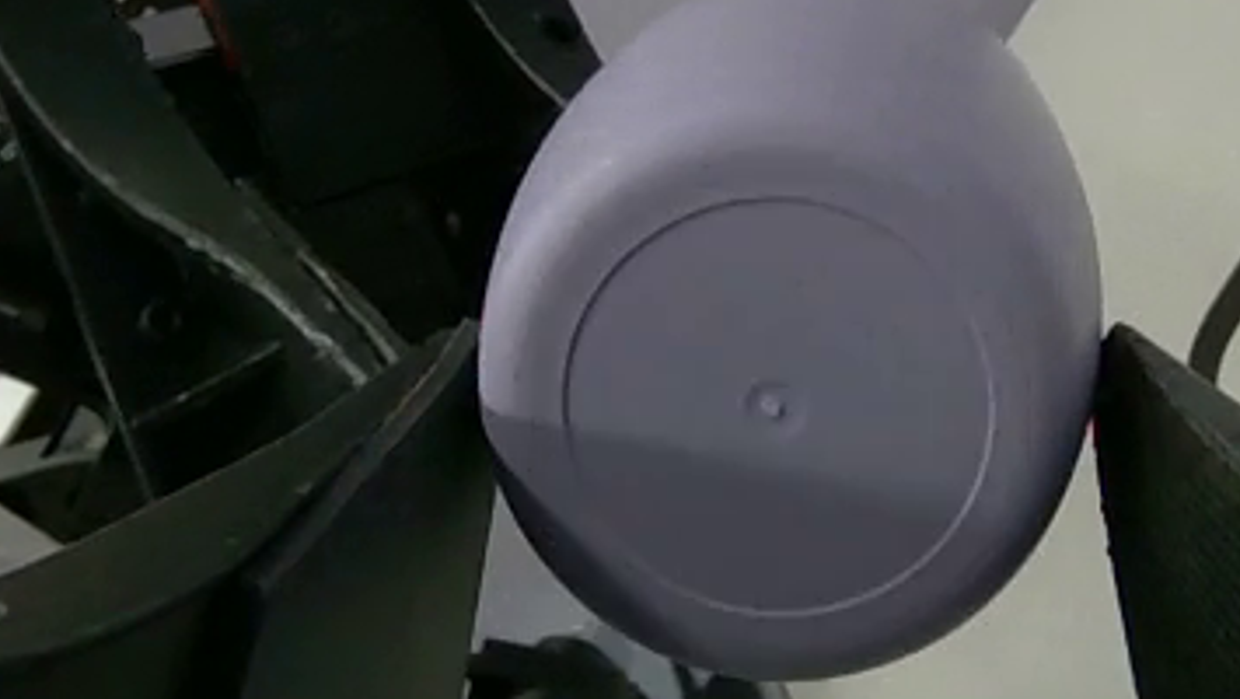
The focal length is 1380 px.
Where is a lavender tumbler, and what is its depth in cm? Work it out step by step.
Pixel: (791, 365)
Edges: (483, 325), (1098, 325)
Size in pixels = 1098 - 483 = 615 px
True size ~ 5.4 cm
Depth = focal length * true size / size in pixels = 1380 * 5.4 / 615 = 12.1 cm
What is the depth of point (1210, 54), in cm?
60.8
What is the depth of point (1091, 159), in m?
0.645
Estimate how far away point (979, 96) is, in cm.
12.6
